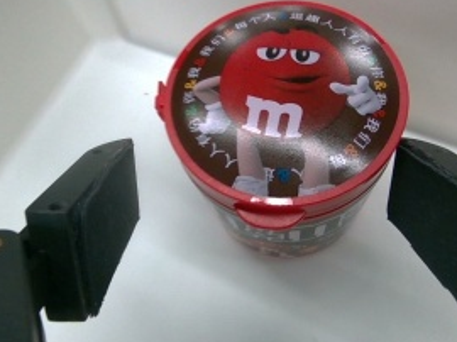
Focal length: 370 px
the red lid width (centimetres) = 6.2
